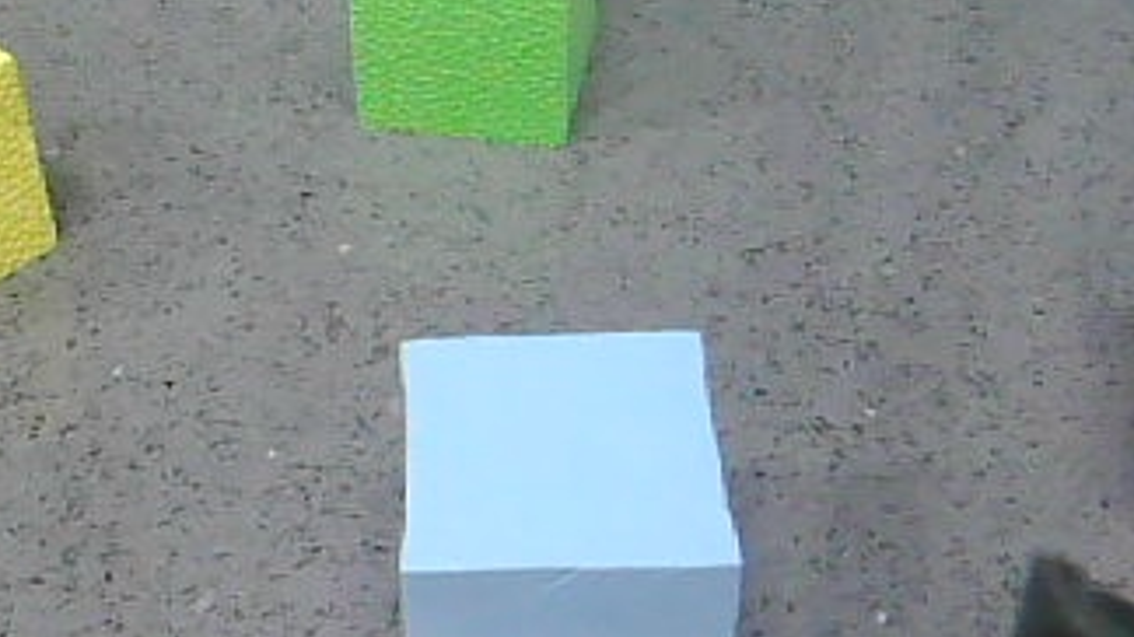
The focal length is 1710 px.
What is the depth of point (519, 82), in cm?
47.1
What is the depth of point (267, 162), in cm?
48.1
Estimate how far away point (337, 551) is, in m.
0.38
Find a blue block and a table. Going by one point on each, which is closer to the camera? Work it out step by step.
Blue block: at (568, 547), depth ≈ 29.8 cm
Table: at (922, 180), depth ≈ 46.8 cm
Compare the depths: 29.8 < 46.8
Closer: blue block
